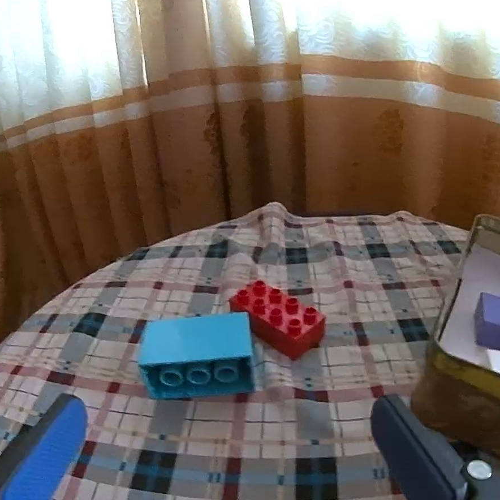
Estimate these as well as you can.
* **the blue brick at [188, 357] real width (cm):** 6.3
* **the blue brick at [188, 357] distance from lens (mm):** 186
